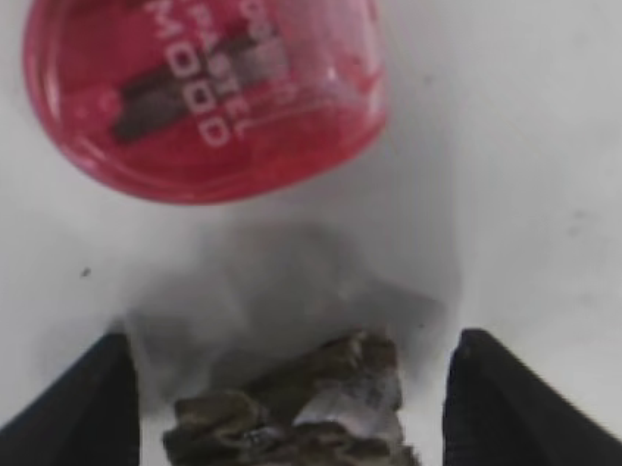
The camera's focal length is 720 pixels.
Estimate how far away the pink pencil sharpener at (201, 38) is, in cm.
8.5
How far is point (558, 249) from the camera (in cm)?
12.0
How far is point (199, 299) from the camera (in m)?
0.116
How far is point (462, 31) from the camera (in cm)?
10.1
